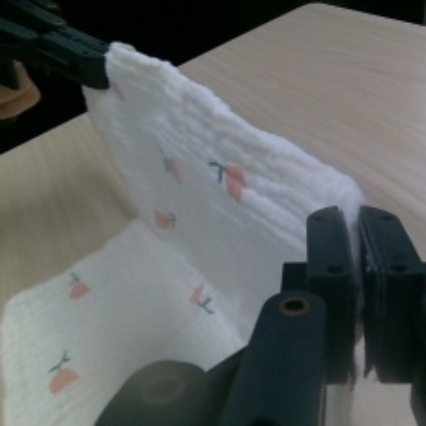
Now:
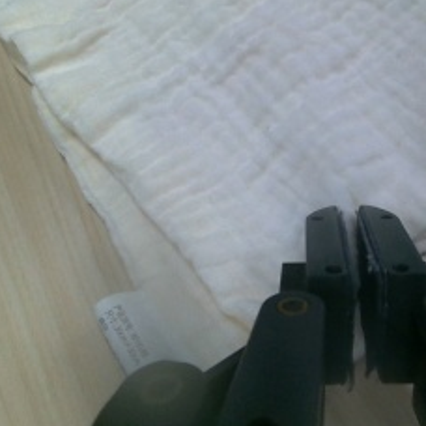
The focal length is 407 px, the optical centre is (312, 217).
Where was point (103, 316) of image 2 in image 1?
out of view
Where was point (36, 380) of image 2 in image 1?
out of view
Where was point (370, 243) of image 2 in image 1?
on the gripper
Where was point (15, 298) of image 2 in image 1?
out of view
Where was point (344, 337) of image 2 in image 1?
on the gripper
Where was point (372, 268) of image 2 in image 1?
on the gripper
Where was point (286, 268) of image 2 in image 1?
on the gripper
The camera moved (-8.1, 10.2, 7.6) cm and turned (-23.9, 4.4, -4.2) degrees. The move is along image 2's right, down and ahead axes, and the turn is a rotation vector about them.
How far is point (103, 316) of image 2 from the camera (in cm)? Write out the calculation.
In image 1: out of view, so can't triangulate
Depth ≈ 11.8 cm
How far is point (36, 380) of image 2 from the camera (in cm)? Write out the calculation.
In image 1: out of view, so can't triangulate
Depth ≈ 11.3 cm
